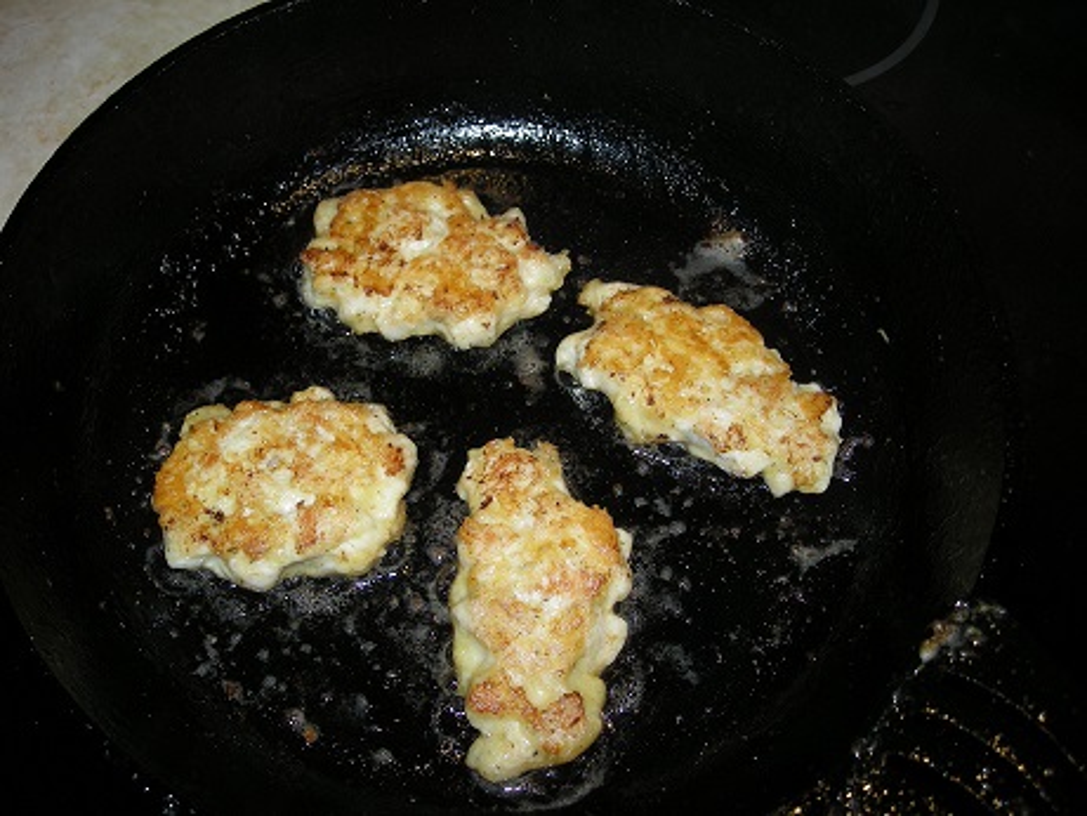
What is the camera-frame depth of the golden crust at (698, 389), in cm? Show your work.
Edges: (562, 340), (841, 441)
Real span across the view ≈ 9.2 cm
Apparent span = √((841 − 562)² + (441 − 340)²) = 297 px
Focal length ≈ 1100 px
Distance = focal length × real span / apparent span = 1100 × 9.2 / 297 = 34.1 cm
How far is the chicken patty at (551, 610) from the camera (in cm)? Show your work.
Edges: (540, 442), (521, 775)
Real span across the view ≈ 9.2 cm
Apparent span = √((540 − 521)² + (775 − 442)²) = 334 px
Distance = focal length × real span / apparent span = 1100 × 9.2 / 334 = 30.3 cm
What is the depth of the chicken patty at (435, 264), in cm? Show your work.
Edges: (302, 250), (563, 283)
Real span across the view ≈ 8.9 cm
Apparent span = √((563 − 302)² + (283 − 250)²) = 263 px
Distance = focal length × real span / apparent span = 1100 × 8.9 / 263 = 37.2 cm
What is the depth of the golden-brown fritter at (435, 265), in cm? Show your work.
Edges: (304, 248), (565, 278)
Real span across the view ≈ 8.9 cm
Apparent span = √((565 − 304)² + (278 − 248)²) = 263 px
Distance = focal length × real span / apparent span = 1100 × 8.9 / 263 = 37.2 cm
